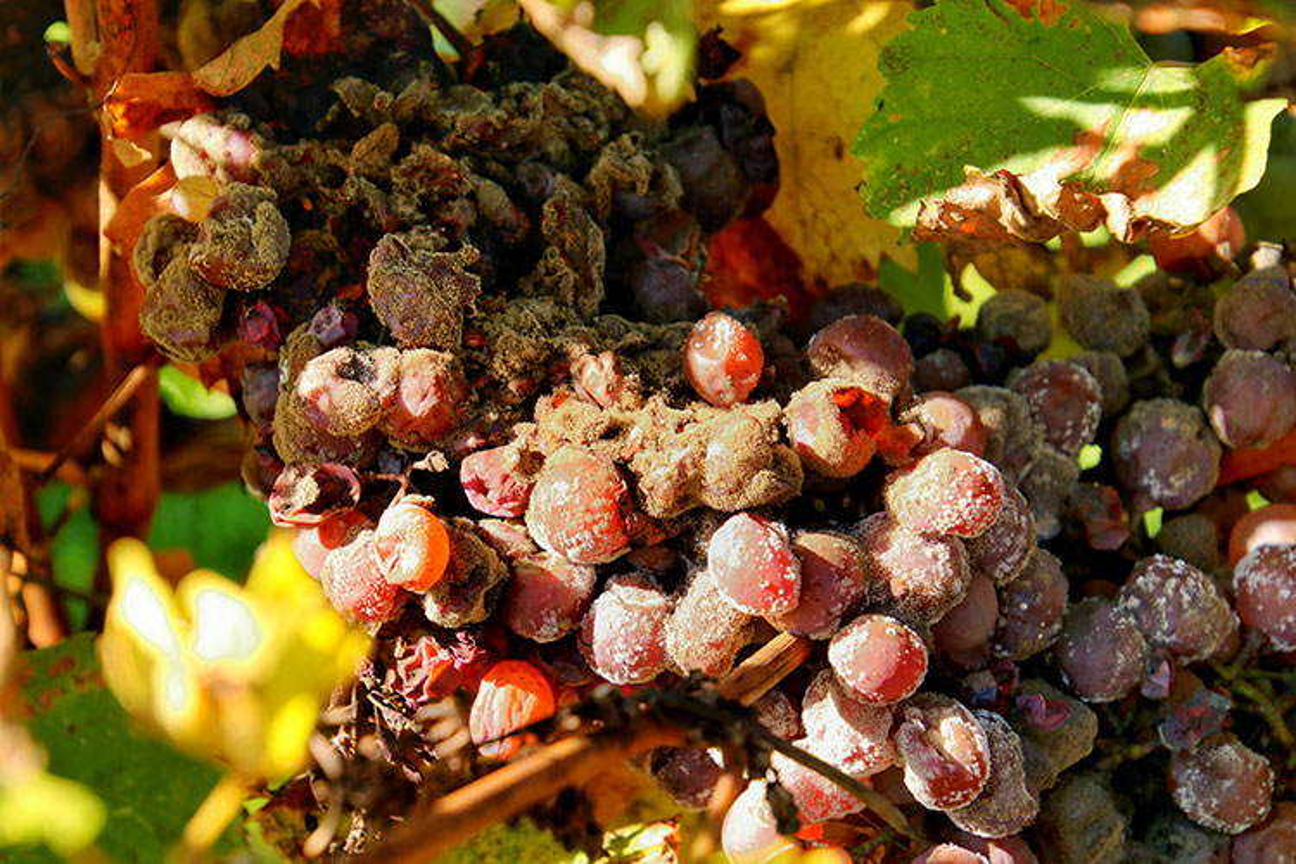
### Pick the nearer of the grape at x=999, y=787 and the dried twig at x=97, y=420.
The grape

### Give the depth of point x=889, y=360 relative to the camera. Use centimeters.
23.5 centimeters

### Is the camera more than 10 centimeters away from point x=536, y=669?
Yes

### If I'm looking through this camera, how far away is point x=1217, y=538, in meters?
0.261 meters

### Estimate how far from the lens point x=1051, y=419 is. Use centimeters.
25.3 centimeters

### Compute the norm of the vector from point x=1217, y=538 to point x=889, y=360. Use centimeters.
6.4 centimeters

